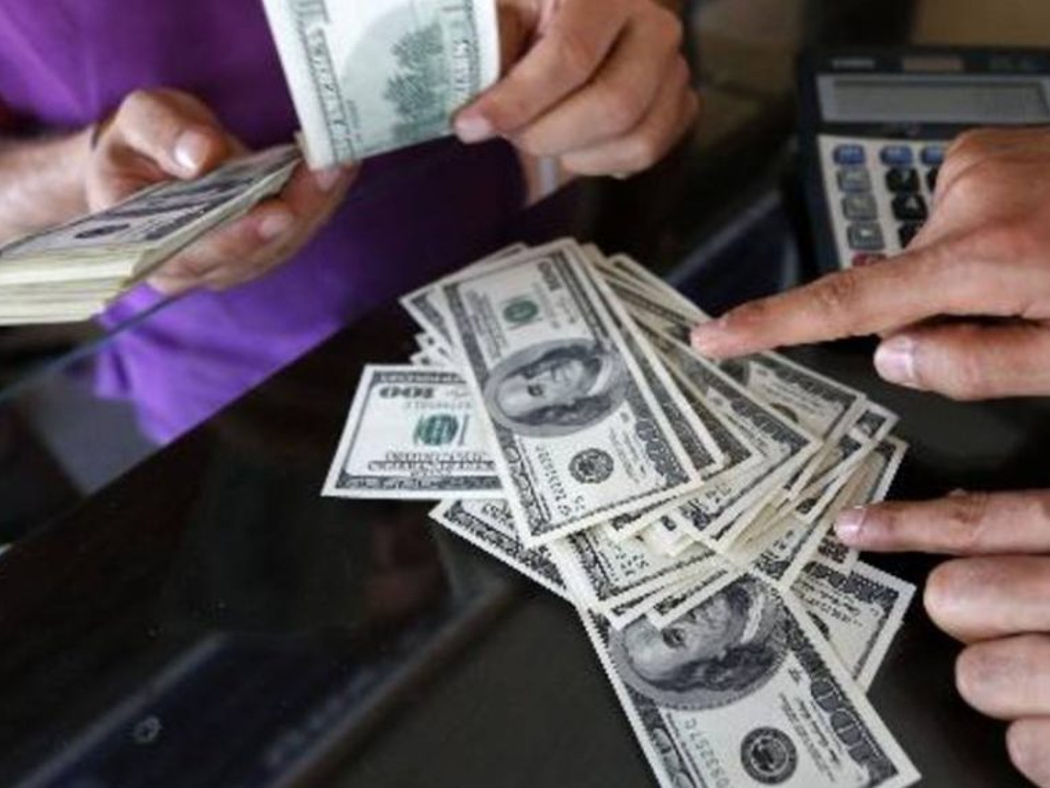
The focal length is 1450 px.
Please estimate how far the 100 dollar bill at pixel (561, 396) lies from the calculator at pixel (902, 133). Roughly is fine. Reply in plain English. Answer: Straight-line distance, the 100 dollar bill at pixel (561, 396) to the calculator at pixel (902, 133): 24cm.
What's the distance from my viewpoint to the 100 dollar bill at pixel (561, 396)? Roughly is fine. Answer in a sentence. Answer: From where the picture was taken, the 100 dollar bill at pixel (561, 396) is about 62cm away.
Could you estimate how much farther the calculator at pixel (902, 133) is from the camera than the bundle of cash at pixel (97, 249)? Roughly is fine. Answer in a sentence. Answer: Along the optical axis, the calculator at pixel (902, 133) is offset behind the bundle of cash at pixel (97, 249) by 17cm.
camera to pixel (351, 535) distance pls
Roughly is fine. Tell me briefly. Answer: Measured from the camera, pixel (351, 535) is 57cm away.
